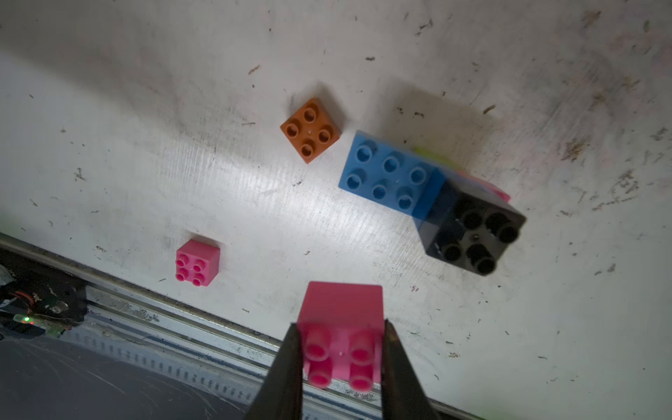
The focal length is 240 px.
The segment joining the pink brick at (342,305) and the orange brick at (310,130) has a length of 118 mm.
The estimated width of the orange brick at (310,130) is 34 mm.
